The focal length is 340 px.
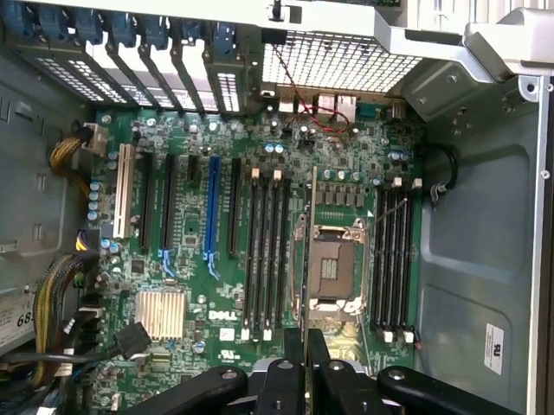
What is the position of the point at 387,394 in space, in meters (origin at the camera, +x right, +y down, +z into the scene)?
(0.033, 0.054, 0.099)

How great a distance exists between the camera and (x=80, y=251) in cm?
25.7

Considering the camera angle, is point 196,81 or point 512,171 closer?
point 512,171

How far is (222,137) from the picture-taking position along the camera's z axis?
33.1 centimetres

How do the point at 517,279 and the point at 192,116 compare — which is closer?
the point at 517,279

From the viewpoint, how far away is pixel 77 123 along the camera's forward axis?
30.4cm

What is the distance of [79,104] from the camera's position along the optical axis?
30.5 centimetres

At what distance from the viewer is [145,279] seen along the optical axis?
32.2 cm

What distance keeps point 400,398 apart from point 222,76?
0.721 feet

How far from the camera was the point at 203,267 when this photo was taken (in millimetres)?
326

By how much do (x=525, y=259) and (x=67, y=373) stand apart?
13.25 inches

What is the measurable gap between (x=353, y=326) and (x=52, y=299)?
25.9 centimetres

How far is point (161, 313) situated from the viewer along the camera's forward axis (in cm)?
31.5

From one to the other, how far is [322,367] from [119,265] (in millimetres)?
267

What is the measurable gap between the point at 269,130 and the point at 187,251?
0.14 meters

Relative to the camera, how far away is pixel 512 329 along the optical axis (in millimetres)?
215

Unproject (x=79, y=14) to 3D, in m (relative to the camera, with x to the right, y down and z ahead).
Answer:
(-0.116, -0.116, 0.197)

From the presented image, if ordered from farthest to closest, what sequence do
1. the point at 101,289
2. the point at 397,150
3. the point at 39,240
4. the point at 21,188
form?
the point at 397,150, the point at 101,289, the point at 39,240, the point at 21,188

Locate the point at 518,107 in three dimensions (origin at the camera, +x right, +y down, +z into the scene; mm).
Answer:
(153, -66, 212)

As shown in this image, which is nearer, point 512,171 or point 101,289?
point 512,171

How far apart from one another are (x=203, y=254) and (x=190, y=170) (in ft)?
0.26

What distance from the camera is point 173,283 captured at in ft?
1.06

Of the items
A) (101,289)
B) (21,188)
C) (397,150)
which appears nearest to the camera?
(21,188)
